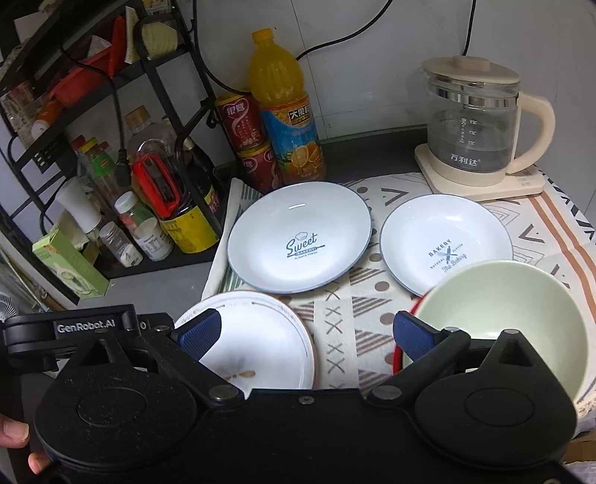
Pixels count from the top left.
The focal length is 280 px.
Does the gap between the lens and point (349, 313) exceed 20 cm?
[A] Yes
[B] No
[A] Yes
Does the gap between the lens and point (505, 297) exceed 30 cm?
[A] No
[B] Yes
[A] No
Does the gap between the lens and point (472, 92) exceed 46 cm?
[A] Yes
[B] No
[B] No
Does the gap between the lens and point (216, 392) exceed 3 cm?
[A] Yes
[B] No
[A] Yes
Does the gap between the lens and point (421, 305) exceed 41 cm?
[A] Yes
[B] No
[B] No
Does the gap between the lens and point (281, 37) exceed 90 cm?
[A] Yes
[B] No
[B] No
